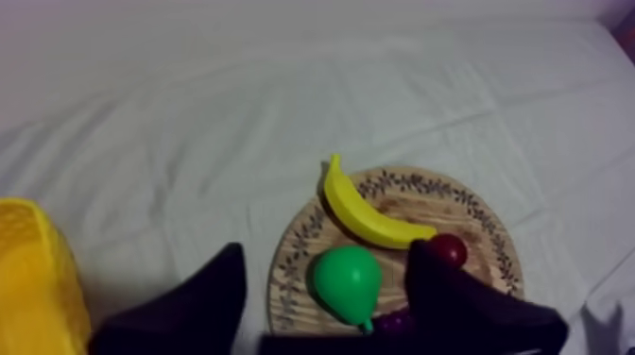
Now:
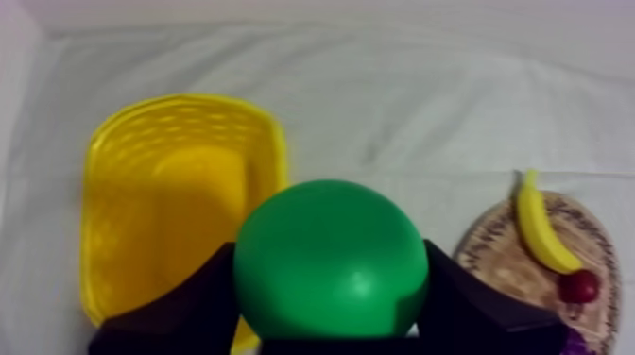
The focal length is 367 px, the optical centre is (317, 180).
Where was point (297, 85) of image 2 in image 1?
[83, 161]
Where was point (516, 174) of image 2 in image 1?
[324, 165]
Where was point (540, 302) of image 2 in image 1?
[401, 287]
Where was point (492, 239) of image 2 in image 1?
[307, 243]
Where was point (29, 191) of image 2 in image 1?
out of view
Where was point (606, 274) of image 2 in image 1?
[478, 227]
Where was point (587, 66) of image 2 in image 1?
[390, 23]
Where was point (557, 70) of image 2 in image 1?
[353, 40]
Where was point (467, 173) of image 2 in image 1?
[262, 185]
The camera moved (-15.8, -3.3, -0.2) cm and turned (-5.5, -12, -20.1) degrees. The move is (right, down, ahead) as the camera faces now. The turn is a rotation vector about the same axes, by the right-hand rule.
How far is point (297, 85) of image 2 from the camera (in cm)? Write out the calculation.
In image 1: (83, 161)
Lens distortion: too large to triangulate
Depth: about 45.6 cm
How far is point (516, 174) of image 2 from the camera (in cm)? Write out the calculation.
In image 1: (324, 165)
Lens distortion: too large to triangulate
Depth: about 44.5 cm
